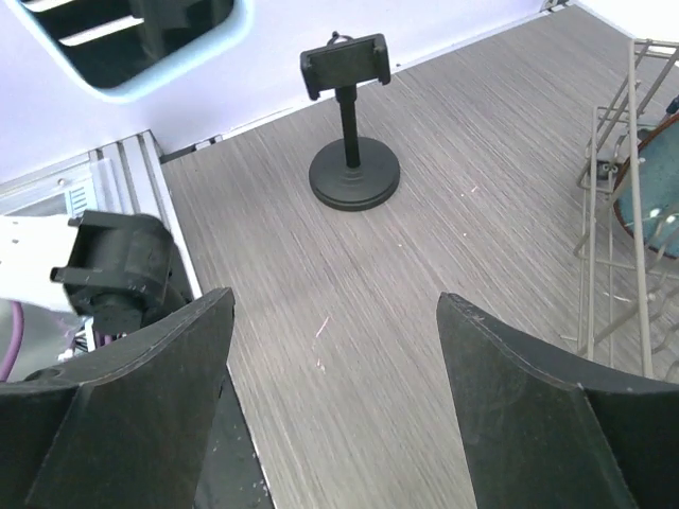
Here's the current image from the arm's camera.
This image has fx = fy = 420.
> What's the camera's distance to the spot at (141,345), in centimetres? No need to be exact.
Close to 9 cm.
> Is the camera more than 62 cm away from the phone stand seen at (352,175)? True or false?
False.
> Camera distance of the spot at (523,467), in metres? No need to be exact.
0.08 m or so.
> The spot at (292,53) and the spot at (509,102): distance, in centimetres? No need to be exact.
The distance is about 32 cm.
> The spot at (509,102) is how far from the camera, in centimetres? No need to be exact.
Estimated at 57 cm.
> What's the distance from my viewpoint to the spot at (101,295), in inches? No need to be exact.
It's roughly 12 in from the lens.
